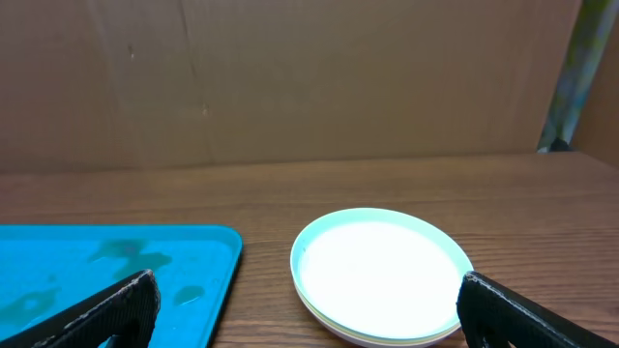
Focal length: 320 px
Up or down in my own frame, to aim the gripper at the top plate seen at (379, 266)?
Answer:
down
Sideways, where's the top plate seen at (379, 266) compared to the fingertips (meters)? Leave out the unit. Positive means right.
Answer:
0.079
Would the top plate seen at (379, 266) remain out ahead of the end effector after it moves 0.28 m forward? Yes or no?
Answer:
no
